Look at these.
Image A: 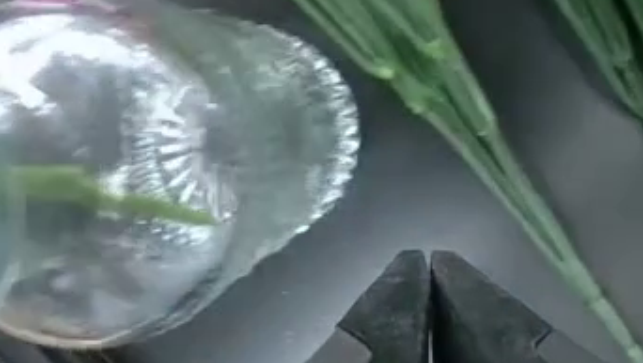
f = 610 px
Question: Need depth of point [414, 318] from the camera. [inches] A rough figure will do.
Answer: 3

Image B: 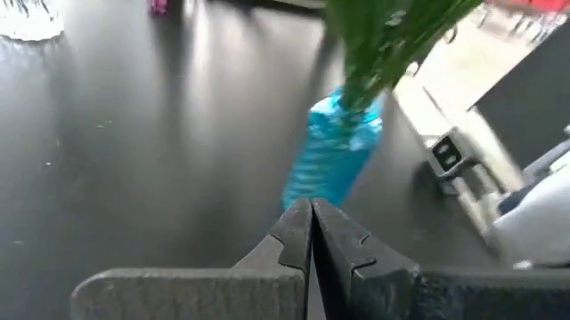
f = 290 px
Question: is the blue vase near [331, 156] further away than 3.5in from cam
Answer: yes

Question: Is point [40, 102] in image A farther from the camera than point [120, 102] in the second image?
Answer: no

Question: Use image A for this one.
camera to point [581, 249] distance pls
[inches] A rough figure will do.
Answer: 7

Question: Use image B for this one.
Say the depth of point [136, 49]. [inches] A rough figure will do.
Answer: 15

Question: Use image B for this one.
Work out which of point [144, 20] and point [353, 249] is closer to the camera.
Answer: point [353, 249]

